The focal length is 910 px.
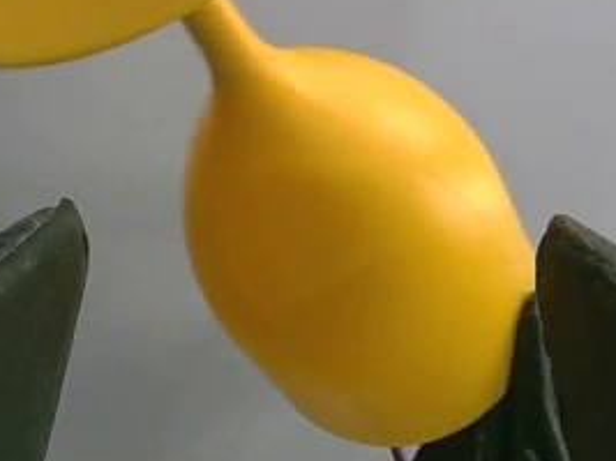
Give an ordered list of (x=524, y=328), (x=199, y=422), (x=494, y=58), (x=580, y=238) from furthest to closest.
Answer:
1. (x=199, y=422)
2. (x=494, y=58)
3. (x=524, y=328)
4. (x=580, y=238)

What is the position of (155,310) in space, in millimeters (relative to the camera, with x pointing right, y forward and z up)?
(-114, 690, -58)

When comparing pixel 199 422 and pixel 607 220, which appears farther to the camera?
pixel 199 422

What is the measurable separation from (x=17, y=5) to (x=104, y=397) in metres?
0.630

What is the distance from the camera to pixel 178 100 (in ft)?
2.127

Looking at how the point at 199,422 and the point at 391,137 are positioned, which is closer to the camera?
the point at 391,137

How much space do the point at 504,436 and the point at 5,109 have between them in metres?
0.521

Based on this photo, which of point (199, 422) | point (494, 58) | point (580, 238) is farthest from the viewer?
point (199, 422)

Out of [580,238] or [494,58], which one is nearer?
[580,238]

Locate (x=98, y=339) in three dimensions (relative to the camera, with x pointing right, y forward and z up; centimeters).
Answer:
(-15.9, 70.0, -8.1)

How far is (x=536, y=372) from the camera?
22.9cm

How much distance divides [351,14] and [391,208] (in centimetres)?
46.3

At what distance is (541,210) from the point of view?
0.635 metres

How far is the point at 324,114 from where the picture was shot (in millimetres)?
170

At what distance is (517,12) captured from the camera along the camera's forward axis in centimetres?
60.4

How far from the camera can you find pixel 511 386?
23.3 centimetres

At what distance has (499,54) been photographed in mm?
612

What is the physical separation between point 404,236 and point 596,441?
2.49 inches

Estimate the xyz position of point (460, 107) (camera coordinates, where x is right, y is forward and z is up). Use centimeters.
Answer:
(10.6, 62.4, 8.7)

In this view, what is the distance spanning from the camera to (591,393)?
0.129m

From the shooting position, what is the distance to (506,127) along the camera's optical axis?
62.4cm

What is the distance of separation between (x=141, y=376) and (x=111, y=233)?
11.3 centimetres

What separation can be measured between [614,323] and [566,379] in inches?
1.06
